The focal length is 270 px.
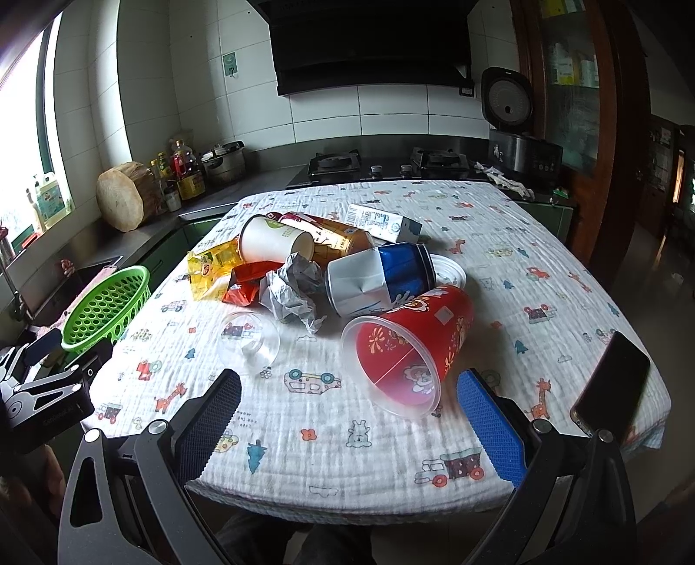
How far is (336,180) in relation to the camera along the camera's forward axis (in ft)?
3.068

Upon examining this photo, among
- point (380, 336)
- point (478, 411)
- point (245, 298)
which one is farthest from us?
point (245, 298)

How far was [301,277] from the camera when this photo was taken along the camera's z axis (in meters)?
0.278

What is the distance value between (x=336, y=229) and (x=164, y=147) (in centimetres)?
129.1

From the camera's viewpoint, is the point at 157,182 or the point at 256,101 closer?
the point at 157,182

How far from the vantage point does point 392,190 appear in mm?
680

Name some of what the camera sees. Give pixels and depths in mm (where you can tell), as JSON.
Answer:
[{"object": "clear cup", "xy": [249, 343]}, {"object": "milk carton", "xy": [382, 221], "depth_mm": 384}, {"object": "white paper cup", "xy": [276, 243], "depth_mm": 314}, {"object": "orange wrapper", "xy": [245, 285], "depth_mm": 294}, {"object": "yellow packet", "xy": [213, 267], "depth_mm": 333}, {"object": "crushed blue can", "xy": [382, 278], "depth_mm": 266}]

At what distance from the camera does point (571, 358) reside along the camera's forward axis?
21.2 centimetres

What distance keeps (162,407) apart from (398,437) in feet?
0.803

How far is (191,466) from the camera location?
2.40 inches

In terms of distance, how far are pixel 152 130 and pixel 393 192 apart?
47.79 inches

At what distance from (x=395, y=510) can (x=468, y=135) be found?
4.740 feet

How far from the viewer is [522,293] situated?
0.305 metres

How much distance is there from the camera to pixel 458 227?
1.528 ft

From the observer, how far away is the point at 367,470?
172mm

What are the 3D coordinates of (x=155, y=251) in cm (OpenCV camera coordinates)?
(-66.3, -15.4, 74.5)

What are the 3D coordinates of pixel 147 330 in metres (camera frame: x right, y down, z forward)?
(-0.306, 0.054, 0.324)

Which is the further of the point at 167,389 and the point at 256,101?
the point at 256,101
